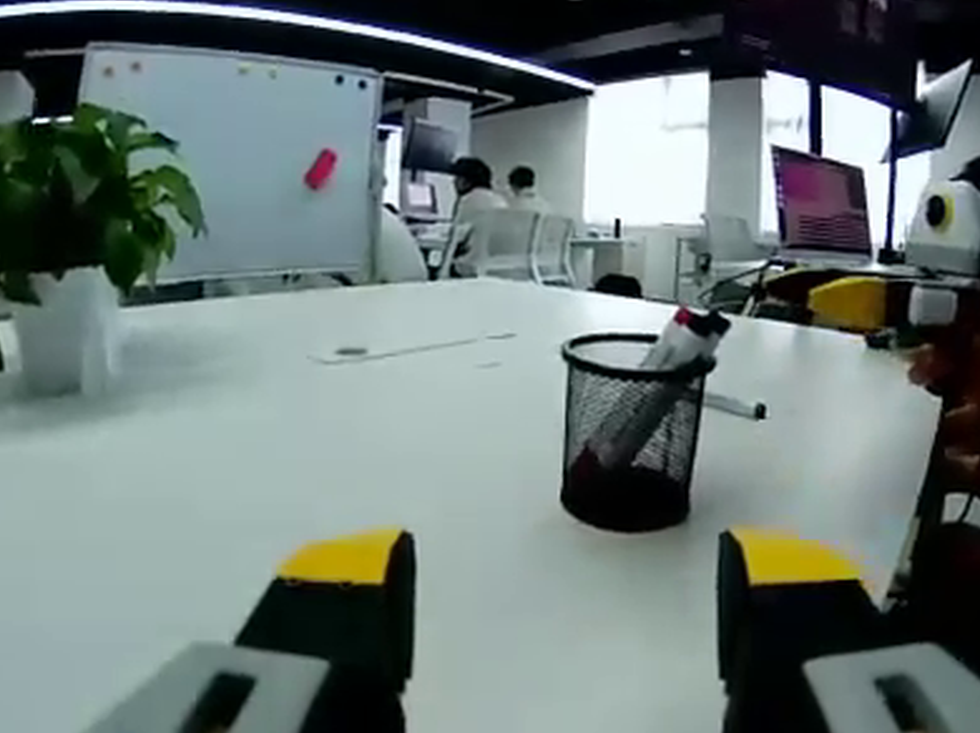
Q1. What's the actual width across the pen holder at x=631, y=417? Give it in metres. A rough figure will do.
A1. Looks like 0.07 m.

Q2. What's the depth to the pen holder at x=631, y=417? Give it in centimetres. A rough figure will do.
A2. The pen holder at x=631, y=417 sits about 27 cm away.

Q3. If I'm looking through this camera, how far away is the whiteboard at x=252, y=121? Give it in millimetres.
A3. Maybe 1176 mm.

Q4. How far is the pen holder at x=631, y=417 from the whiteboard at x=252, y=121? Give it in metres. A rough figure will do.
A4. Just about 1.35 m.

